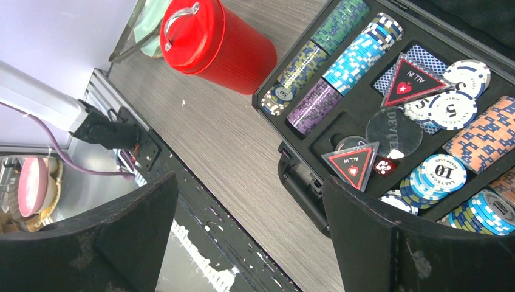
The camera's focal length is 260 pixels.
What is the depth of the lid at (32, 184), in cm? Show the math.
Actual size ≈ 18.9 cm
Endpoints: (28, 216), (36, 157)
Apparent size = sqrt((36 - 28)^2 + (216 - 157)^2) = 60 px
Depth = focal length * actual size / apparent size = 260 * 18.9 / 60 = 81.9 cm
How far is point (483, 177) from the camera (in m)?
0.25
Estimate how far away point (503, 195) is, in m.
0.23
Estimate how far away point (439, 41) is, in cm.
27.7
